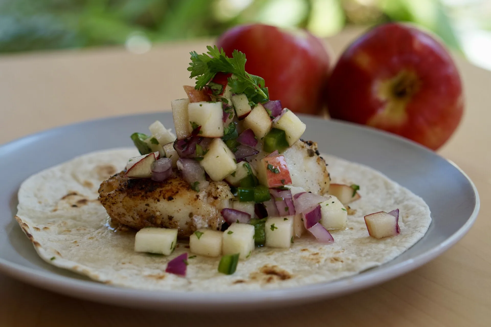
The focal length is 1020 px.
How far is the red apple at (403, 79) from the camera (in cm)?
58.9
